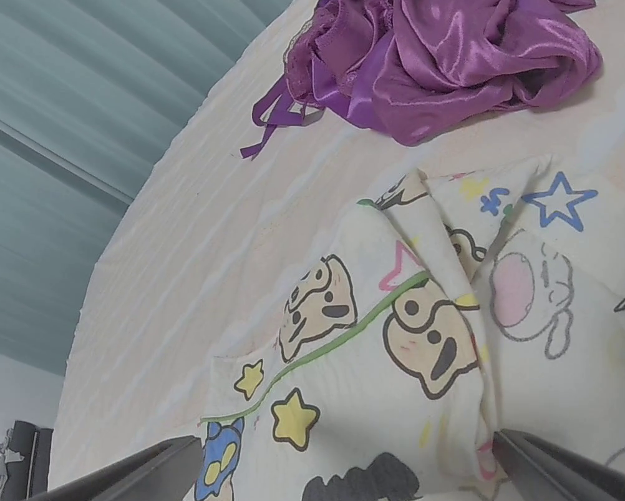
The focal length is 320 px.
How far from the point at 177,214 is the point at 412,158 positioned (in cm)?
41.7

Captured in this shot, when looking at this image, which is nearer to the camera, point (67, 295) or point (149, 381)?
point (149, 381)

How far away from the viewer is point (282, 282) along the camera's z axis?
0.195m

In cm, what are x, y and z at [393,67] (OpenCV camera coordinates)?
(4.6, -10.8, 17.3)

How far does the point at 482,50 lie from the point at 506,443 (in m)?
0.146

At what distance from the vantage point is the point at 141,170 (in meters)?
1.416

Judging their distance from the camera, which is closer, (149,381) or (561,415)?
(561,415)

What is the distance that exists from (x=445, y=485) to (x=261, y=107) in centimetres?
40.3

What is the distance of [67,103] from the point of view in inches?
45.60

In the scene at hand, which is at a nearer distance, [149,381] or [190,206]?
[149,381]

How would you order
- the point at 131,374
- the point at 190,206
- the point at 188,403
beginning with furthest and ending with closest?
the point at 190,206
the point at 131,374
the point at 188,403

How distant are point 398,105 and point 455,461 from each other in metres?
0.167

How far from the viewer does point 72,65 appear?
108.3 centimetres

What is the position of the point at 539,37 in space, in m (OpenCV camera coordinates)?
(0.088, -0.088, 0.098)

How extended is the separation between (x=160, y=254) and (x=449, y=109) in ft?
1.412

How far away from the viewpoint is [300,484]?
0.102 metres

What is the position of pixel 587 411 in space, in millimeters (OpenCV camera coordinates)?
(79, 45, 66)

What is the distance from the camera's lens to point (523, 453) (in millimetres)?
63

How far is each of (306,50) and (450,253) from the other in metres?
0.241

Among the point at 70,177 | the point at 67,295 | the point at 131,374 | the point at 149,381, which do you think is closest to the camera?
the point at 149,381

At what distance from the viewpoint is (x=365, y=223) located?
4.85 inches

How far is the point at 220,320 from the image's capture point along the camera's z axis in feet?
0.754

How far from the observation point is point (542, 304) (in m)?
0.092
